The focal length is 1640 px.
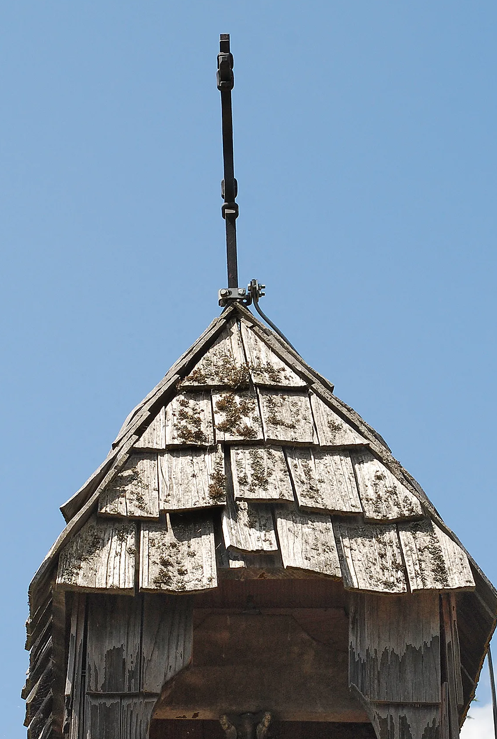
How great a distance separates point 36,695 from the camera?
664 centimetres

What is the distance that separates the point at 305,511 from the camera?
19.1 feet

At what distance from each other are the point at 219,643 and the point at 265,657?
20 cm

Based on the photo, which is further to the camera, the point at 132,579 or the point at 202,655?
the point at 202,655

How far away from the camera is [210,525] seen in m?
5.81

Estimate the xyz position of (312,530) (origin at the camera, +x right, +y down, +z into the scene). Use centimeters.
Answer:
(23, 57, 577)

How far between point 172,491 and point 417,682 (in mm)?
1108

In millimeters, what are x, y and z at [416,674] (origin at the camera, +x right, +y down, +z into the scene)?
(590, 1073, 5727)

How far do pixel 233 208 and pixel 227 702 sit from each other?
2.12m

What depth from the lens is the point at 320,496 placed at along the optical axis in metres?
5.90

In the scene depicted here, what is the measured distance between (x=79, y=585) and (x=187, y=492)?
545mm

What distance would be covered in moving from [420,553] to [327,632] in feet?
3.37

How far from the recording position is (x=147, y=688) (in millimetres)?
5636

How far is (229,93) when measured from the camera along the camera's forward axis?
7183 mm

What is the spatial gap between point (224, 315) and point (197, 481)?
1048 millimetres

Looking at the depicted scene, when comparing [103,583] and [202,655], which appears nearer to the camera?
[103,583]

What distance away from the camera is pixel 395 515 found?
593 centimetres

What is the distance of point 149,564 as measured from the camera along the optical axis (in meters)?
5.69

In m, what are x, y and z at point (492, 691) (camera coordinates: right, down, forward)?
(0.94, 1.25, 6.30)

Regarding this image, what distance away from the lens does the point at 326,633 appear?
6.74 m
